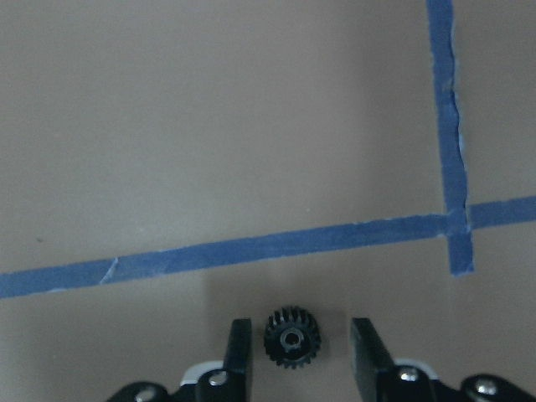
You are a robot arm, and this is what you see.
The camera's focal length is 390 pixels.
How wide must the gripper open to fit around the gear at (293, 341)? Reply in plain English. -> In reality, the gear at (293, 341) is 2.2 centimeters wide.
